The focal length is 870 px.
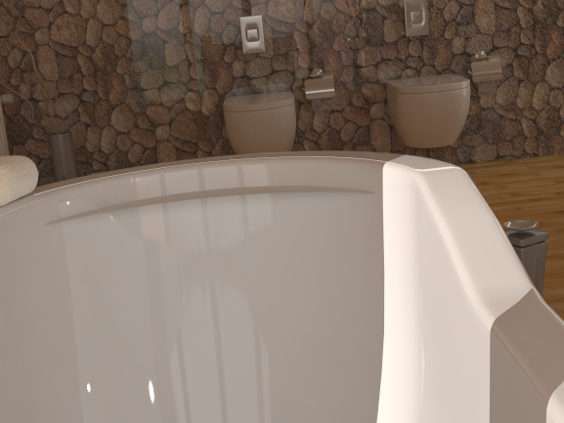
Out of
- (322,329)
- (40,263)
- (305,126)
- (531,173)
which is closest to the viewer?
(40,263)

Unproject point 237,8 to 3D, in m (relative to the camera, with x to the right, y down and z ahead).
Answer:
(-0.24, -1.10, 4.66)

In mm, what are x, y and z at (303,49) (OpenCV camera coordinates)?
(116, -883, 4718)

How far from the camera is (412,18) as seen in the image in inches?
184

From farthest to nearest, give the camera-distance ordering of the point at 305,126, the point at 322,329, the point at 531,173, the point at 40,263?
the point at 305,126
the point at 531,173
the point at 322,329
the point at 40,263

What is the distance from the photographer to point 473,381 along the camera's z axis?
3.65 feet

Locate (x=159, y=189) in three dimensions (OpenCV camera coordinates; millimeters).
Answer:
(-239, -44, 1682)

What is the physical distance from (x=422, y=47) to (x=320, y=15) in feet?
1.91

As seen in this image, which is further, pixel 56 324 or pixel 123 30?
pixel 123 30

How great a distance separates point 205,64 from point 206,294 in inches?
125

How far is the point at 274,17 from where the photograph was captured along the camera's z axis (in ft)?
15.3

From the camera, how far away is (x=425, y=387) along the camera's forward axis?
141cm

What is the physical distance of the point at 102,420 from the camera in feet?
5.25

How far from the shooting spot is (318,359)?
5.46 ft

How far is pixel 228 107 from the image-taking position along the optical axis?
4.34 m

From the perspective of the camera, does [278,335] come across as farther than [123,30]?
No

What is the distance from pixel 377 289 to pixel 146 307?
0.45 meters

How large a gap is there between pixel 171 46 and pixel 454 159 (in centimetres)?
168

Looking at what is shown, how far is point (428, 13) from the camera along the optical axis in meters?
4.69

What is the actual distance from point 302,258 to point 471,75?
3.36m

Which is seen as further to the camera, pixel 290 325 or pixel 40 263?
pixel 290 325

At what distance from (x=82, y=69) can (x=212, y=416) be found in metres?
3.38

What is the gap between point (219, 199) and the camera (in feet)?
5.57
